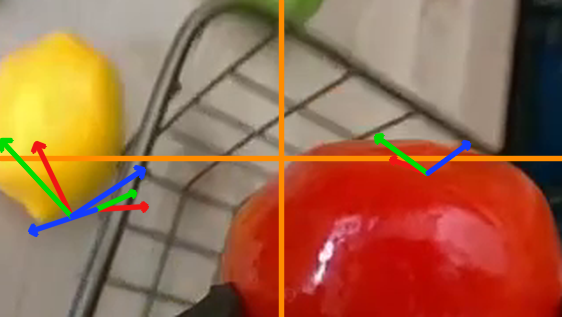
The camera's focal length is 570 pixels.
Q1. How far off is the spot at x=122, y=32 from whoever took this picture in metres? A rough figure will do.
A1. 0.28

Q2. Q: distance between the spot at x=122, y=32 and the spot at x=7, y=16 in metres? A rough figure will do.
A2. 0.05

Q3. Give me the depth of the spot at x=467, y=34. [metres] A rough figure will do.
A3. 0.41

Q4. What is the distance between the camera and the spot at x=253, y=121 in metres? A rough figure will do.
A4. 0.31

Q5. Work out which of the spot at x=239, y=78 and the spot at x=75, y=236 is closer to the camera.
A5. spot at x=75, y=236

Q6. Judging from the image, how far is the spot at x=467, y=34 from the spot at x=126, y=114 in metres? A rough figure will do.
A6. 0.25

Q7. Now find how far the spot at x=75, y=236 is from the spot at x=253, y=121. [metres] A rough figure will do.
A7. 0.11

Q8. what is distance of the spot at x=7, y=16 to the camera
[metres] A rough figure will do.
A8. 0.25

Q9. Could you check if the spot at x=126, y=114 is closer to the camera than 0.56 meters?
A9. Yes

